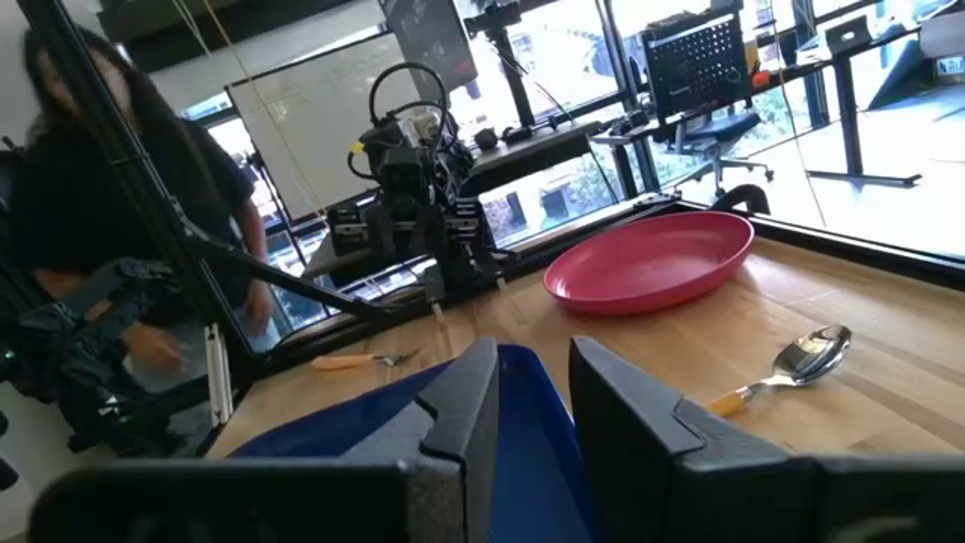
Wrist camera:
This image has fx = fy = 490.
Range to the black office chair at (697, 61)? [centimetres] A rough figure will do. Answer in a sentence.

The black office chair at (697, 61) appears at a camera distance of 227 cm.

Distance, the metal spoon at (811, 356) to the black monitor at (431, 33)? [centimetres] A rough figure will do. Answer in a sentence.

The distance of the metal spoon at (811, 356) from the black monitor at (431, 33) is about 118 cm.

